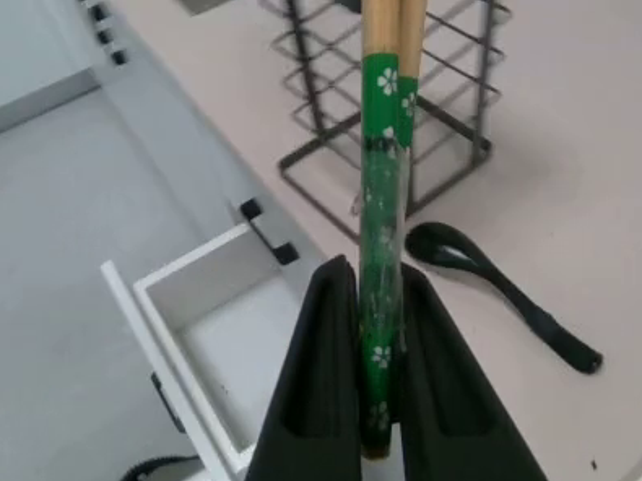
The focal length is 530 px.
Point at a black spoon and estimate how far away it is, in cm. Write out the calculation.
Pixel: (441, 247)
Opposite edges: (413, 228), (602, 358)
Apparent size = sqrt((602 - 413)^2 + (358 - 228)^2) = 229 px
Actual size: about 16.2 cm
Distance = focal length * actual size / apparent size = 530 * 16.2 / 229 = 37.5 cm
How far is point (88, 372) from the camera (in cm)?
126.4
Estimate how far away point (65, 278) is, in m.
1.395
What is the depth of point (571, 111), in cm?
49.0
